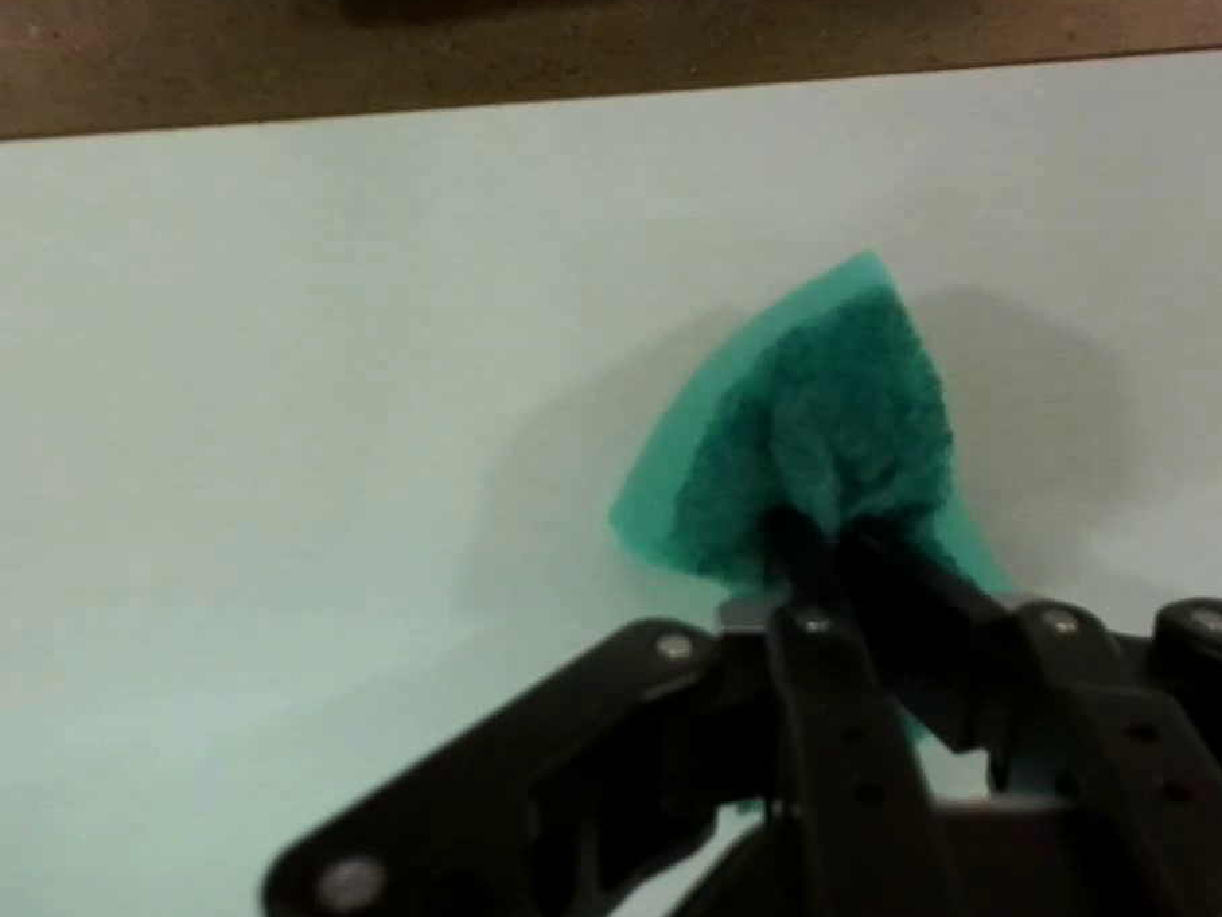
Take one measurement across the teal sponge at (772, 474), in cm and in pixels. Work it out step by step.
True size ≈ 6.1 cm
Edges: (613, 527), (949, 416)
Apparent size = √((949 − 613)² + (527 − 416)²) = 354 px
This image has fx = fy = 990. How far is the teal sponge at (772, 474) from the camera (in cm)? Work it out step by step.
Distance from the camera = focal length × true size / apparent size = 990 × 6.1 / 354 = 17.1 cm
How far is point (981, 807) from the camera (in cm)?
9.6
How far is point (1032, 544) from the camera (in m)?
0.185
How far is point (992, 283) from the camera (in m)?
0.176
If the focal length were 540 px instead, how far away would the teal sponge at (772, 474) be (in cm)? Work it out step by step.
Distance from the camera = focal length × true size / apparent size = 540 × 6.1 / 354 = 9.3 cm
